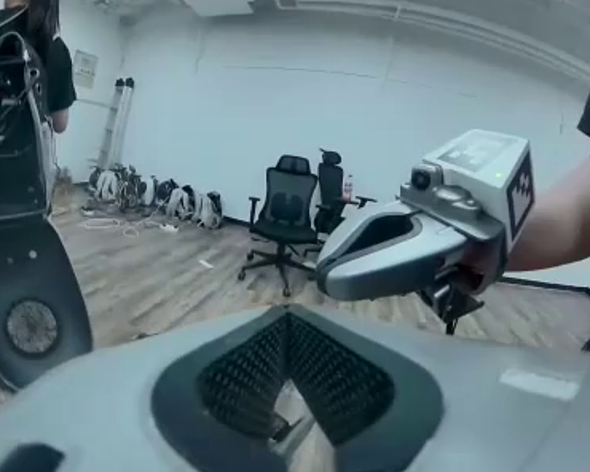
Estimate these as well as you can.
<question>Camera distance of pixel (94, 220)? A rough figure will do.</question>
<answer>Close to 226 centimeters.</answer>
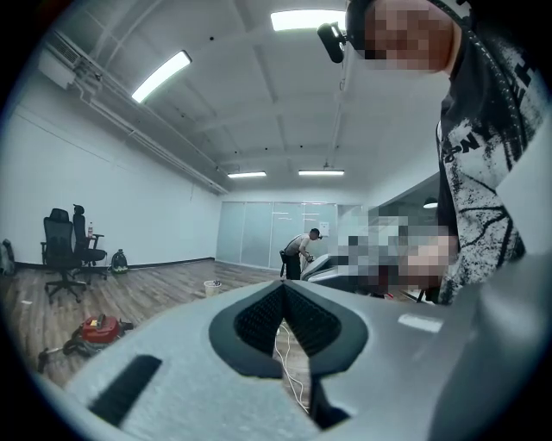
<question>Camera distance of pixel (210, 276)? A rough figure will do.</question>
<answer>Close to 283 centimeters.</answer>
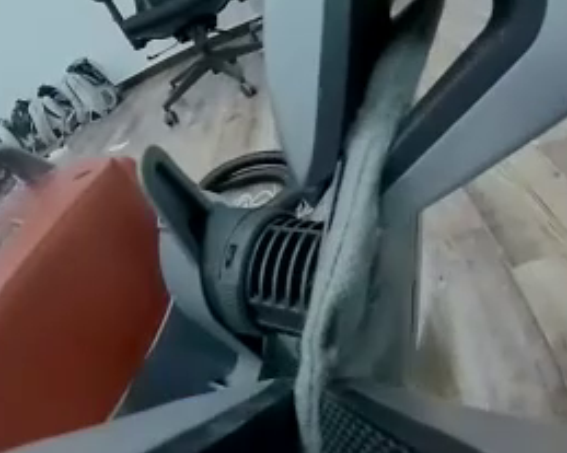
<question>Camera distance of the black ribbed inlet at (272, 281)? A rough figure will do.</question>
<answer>Close to 13 centimeters.</answer>
